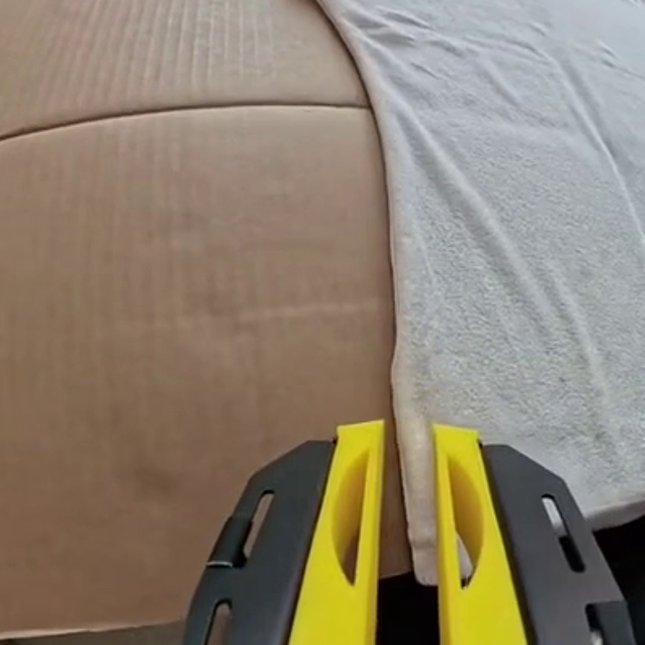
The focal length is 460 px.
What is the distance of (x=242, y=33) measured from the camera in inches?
14.43

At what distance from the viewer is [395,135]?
334mm

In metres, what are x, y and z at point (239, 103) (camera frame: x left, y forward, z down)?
(0.065, 0.333, -0.166)

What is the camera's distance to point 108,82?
32.8 cm

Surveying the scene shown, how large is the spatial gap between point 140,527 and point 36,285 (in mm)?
160

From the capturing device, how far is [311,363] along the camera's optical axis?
0.269 metres

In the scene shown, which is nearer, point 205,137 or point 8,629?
point 8,629

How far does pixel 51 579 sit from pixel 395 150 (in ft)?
1.160

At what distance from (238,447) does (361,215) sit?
0.562 ft

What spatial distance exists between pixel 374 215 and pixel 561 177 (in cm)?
18.2

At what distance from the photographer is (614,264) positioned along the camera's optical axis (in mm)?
340

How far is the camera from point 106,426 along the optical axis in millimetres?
239

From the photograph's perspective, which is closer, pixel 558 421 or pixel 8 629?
pixel 8 629

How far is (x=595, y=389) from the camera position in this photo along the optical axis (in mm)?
297

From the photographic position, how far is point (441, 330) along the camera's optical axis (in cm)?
28.8

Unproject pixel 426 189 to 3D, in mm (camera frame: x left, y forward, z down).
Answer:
(-72, 323, -98)

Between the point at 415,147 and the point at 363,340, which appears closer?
the point at 363,340

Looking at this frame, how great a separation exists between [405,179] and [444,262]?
0.068 m

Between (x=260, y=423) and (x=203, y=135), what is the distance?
0.206 metres

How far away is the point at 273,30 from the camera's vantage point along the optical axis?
373mm

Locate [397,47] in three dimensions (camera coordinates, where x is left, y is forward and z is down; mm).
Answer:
(-57, 379, -251)
